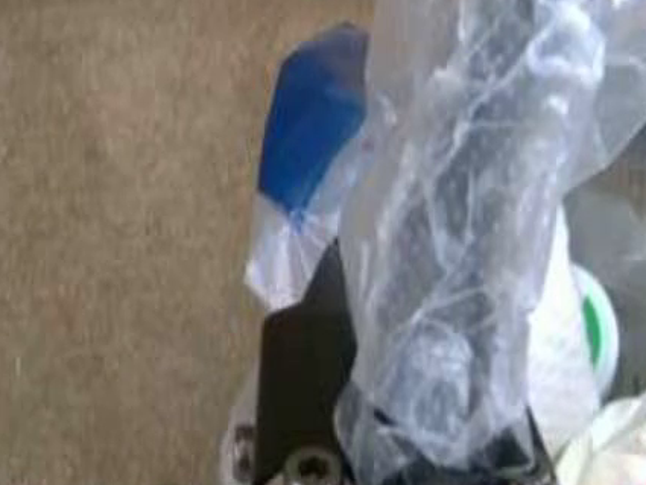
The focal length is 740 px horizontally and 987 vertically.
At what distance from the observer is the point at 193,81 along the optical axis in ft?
1.936

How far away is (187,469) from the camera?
481 millimetres

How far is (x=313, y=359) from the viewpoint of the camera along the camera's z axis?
0.409ft

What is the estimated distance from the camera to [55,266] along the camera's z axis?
19.64 inches

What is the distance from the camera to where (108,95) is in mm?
559

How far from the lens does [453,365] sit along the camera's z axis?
0.104 metres

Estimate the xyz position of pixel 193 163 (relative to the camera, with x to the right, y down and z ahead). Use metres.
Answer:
(-0.095, -0.044, 0.564)

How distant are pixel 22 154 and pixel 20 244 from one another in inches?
2.05

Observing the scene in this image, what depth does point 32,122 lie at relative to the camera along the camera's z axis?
1.739ft

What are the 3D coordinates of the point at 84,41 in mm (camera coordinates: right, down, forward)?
(-179, -114, 568)

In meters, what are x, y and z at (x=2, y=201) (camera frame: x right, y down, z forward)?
(-0.216, -0.021, 0.502)

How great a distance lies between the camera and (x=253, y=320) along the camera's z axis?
53.5 centimetres

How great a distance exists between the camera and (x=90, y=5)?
58.0 centimetres

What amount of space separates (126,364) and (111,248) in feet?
0.212
